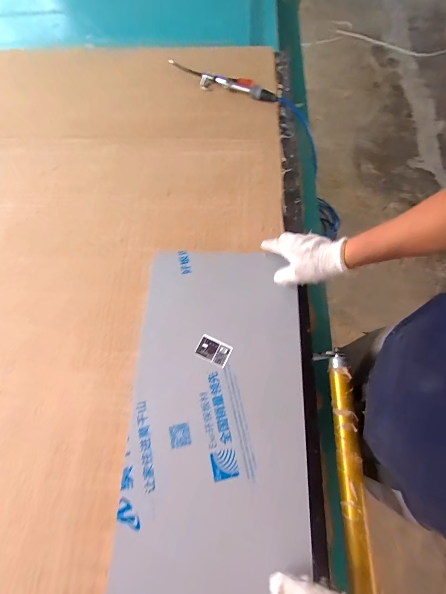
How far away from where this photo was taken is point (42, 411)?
0.498 meters

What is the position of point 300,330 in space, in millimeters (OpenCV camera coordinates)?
(151, 64, 535)

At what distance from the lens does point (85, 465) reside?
47.4cm

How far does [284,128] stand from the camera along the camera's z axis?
700 mm

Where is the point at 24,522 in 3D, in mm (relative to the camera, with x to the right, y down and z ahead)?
(-325, 370, 454)

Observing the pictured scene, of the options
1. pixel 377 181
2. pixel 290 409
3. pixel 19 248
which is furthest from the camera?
pixel 377 181

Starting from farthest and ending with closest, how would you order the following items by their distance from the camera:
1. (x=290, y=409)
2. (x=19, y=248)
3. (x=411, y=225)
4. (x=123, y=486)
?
1. (x=19, y=248)
2. (x=290, y=409)
3. (x=123, y=486)
4. (x=411, y=225)

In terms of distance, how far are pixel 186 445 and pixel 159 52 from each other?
965mm

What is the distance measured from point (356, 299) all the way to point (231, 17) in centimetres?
120.3

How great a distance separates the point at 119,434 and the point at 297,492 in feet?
1.035

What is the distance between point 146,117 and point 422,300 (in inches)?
54.55

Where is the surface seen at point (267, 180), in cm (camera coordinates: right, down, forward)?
(10.3, -26.9, 64.0)

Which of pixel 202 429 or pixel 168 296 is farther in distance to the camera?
pixel 168 296

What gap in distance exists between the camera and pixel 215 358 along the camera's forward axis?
1.651ft

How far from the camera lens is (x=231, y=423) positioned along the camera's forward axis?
1.528 ft

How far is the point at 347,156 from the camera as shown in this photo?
4.845 feet

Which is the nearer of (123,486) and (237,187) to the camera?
(123,486)

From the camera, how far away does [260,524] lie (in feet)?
1.416

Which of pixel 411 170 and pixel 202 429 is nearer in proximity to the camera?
pixel 202 429

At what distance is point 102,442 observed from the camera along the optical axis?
18.91 inches

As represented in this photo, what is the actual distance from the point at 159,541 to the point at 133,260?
0.490 metres

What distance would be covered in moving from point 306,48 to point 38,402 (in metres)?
1.871

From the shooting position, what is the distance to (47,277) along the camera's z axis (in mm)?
578
